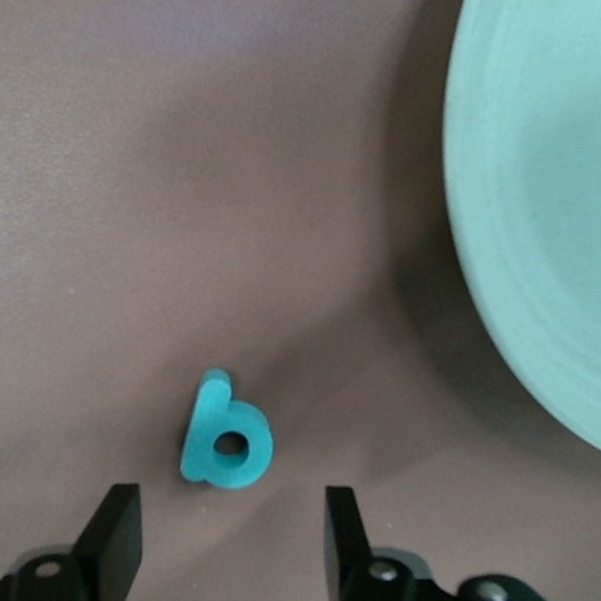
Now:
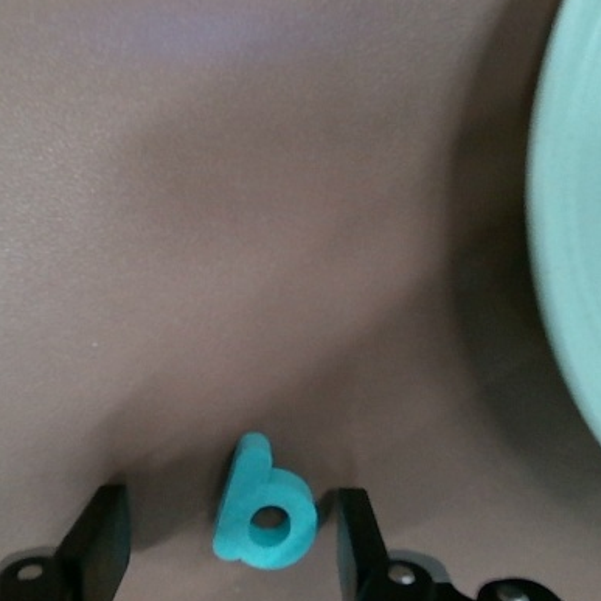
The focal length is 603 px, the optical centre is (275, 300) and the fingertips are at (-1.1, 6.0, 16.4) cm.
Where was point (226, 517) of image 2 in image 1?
[192, 443]
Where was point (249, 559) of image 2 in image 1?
[213, 480]
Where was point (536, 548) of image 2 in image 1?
[468, 473]
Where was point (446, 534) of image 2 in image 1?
[398, 476]
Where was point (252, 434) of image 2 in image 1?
[214, 369]
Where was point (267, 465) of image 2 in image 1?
[227, 396]
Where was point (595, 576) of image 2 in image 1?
[520, 495]
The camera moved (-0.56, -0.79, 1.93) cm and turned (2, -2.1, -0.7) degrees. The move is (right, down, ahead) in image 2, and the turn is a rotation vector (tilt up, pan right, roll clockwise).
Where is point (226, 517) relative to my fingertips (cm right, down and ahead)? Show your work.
Same point in image 1: (192, 443)
Lens distortion: small
With the camera's turn undone = (192, 443) rotated by (-2, 2.1, 0.7) degrees = (212, 464)
Shift in y = 464 - 517 = -53 px
Pixels from centre = 464 - 300 = 164 px
Depth = (focal length * move down - pixels from centre * move ahead) / shift = (603 * (-0.79) - 164 * 1.93) / (-53) = (-476.37 - 316.52) / (-53) = -792.89 / (-53) = 15.0 cm
Right of the camera = (x - centre x) * depth / focal length = (226 - 275) * 15.0 / 603 = -1.2 cm
Down from the camera = (y - centre y) * depth / focal length = (517 - 300) * 15.0 / 603 = 5.4 cm
From the fingertips = (right, down, depth) - fingertips = (-1.2, 5.4, 15.0) - (-1.1, 6.0, 16.4) = (-0.1, -0.6, -1.4) cm
Is that point where the fingertips would close? yes
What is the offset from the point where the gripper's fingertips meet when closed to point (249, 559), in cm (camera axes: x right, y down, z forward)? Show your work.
Same point in image 1: (213, 480)
Lens distortion: small
With the camera's turn undone = (213, 480) rotated by (-2, 2.1, 0.7) degrees = (232, 502)
Shift in y = 502 - 559 = -57 px
Pixels from centre = 502 - 300 = 202 px
Depth = (focal length * move down - pixels from centre * move ahead) / shift = (603 * (-0.79) - 202 * 1.93) / (-57) = (-476.37 - 389.86) / (-57) = -866.23 / (-57) = 15.2 cm
Right of the camera = (x - centre x) * depth / focal length = (249 - 275) * 15.2 / 603 = -0.7 cm
Down from the camera = (y - centre y) * depth / focal length = (559 - 300) * 15.2 / 603 = 6.5 cm
From the fingertips = (right, down, depth) - fingertips = (-0.7, 6.5, 15.2) - (-1.1, 6.0, 16.4) = (0.4, 0.5, -1.2) cm
Is that point where the fingertips would close? yes
